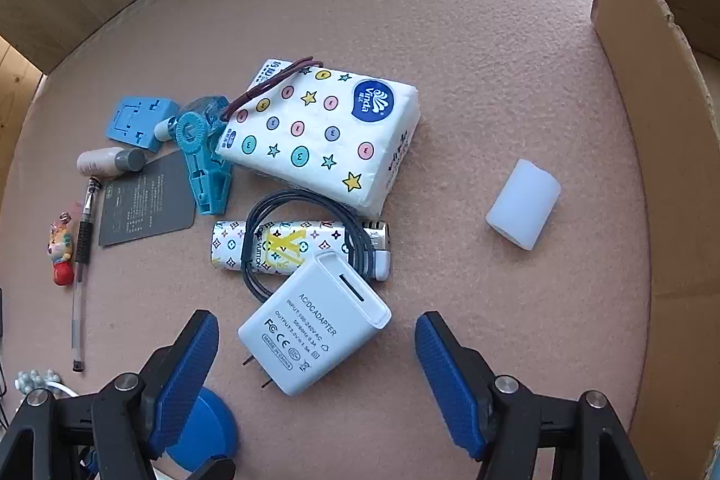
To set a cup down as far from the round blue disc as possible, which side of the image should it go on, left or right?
right
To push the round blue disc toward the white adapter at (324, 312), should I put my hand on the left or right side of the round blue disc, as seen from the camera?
left
